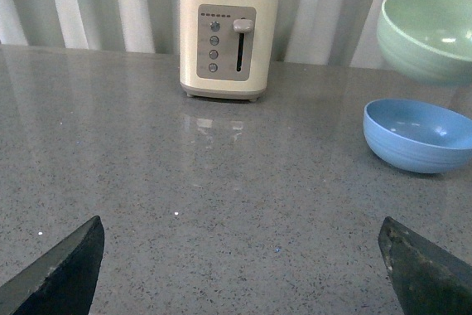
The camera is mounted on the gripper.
**Question:** Which way, up or down in the wrist camera picture, should the jaws move so they point straight at the green bowl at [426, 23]?
[A] up
[B] down
**Answer:** A

**Question:** Along the direction of approach, how far does the green bowl lie ahead of the tips?
[A] 14 inches
[B] 9 inches
[C] 21 inches
**Answer:** A

**Question:** how far sideways is the green bowl from the tool tip
[A] left: 10 inches
[B] right: 10 inches
**Answer:** B

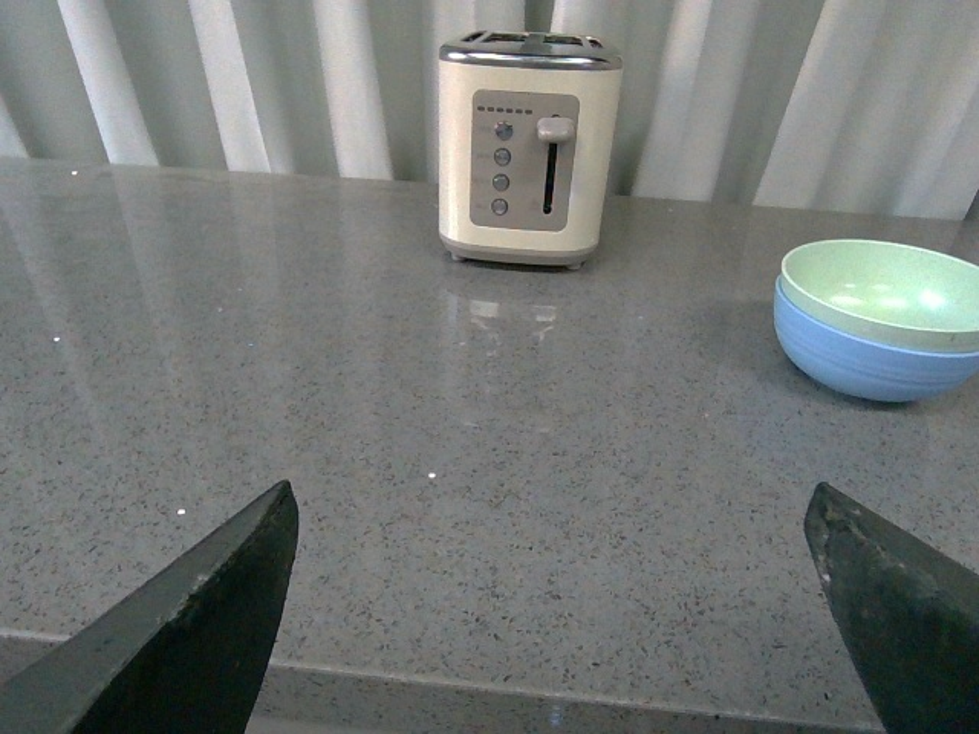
**Question:** Along the direction of approach, how far does the blue bowl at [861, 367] lie ahead of the tips?
[A] 21 inches
[B] 92 inches
[C] 44 inches
[D] 10 inches
**Answer:** D

**Question:** how far sideways is the blue bowl from the tool tip
[A] left: 9 inches
[B] right: 9 inches
**Answer:** B

